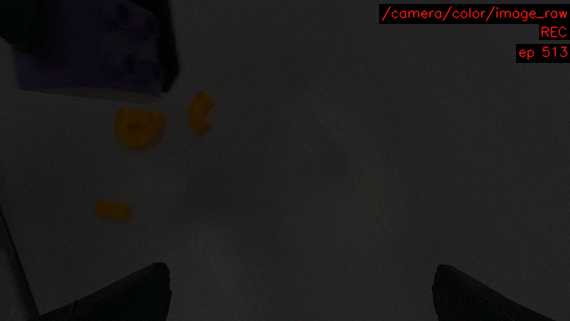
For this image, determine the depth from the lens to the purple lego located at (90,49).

I'd estimate 5.5 inches.

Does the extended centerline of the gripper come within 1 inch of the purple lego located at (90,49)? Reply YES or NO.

NO

